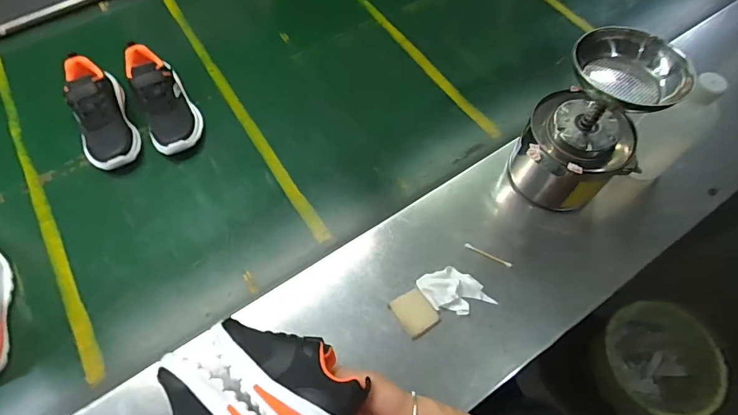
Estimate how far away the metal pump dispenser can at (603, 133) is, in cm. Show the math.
Opposite edges: (652, 35), (543, 208)
Actual span ≈ 27.2 cm
Apparent span = √((652 − 543)² + (208 − 35)²) = 204 px
Focal length ≈ 430 px
Depth = focal length × actual span ÷ apparent span = 430 × 27.2 ÷ 204 = 57.3 cm
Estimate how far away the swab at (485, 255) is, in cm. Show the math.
Opposite edges: (464, 244), (512, 266)
Actual span ≈ 7.5 cm
Apparent span = √((512 − 464)² + (266 − 244)²) = 53 px
Depth = focal length × actual span ÷ apparent span = 430 × 7.5 ÷ 53 = 60.8 cm
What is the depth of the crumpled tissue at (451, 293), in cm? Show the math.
Opposite edges: (415, 282), (497, 304)
Actual span ≈ 11.5 cm
Apparent span = √((497 − 415)² + (304 − 282)²) = 85 px
Depth = focal length × actual span ÷ apparent span = 430 × 11.5 ÷ 85 = 58.2 cm
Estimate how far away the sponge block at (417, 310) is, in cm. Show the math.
Opposite edges: (403, 294), (427, 330)
Actual span ≈ 5.9 cm
Apparent span = √((427 − 403)² + (330 − 294)²) = 43 px
Depth = focal length × actual span ÷ apparent span = 430 × 5.9 ÷ 43 = 59.0 cm
